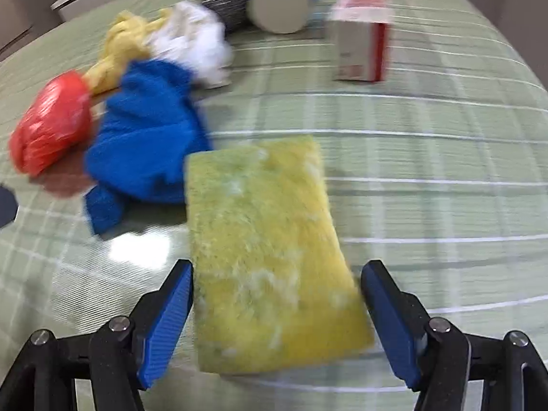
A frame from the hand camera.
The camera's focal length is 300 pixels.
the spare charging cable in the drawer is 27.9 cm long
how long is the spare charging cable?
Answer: 27.9 cm
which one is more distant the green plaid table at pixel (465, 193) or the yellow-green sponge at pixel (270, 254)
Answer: The green plaid table is more distant.
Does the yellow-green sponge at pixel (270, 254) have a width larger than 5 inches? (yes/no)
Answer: no
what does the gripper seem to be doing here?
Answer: it looks like it's about to grab or has just let go of the yellow block.
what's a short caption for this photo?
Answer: gripper around a yellow sponge-like block
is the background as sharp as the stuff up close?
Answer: no, it's a bit blurrier
